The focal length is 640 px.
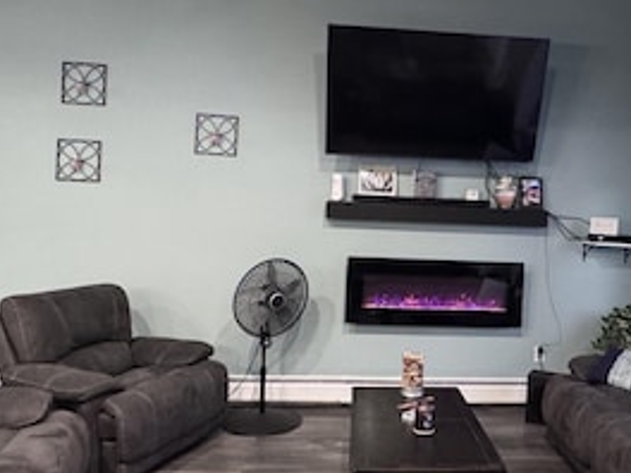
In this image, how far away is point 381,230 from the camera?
4.54 m

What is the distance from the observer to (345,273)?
4.59 meters

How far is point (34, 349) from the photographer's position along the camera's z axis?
361 cm

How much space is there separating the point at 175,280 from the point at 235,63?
1556 mm

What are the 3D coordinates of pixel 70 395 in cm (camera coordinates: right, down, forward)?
(-110, 74, 324)

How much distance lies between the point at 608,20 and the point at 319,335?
3.13 metres

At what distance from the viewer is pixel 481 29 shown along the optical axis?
445 cm

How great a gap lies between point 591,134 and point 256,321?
2732mm

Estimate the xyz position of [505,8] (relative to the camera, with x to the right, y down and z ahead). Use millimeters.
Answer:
(1397, -1656, 4428)

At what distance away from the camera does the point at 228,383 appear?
4.39m

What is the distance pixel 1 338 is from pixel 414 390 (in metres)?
2.13

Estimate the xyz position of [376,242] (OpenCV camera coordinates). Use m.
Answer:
(0.47, 0.04, 4.55)

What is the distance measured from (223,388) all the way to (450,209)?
75.0 inches

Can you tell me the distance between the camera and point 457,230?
4527 millimetres

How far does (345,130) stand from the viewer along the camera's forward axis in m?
4.40

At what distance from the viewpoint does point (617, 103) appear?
443cm

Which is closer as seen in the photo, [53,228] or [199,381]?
[199,381]

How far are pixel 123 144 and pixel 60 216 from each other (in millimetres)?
632

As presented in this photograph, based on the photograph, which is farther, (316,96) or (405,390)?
(316,96)

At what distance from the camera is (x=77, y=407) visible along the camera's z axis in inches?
129

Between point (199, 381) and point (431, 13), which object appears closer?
point (199, 381)
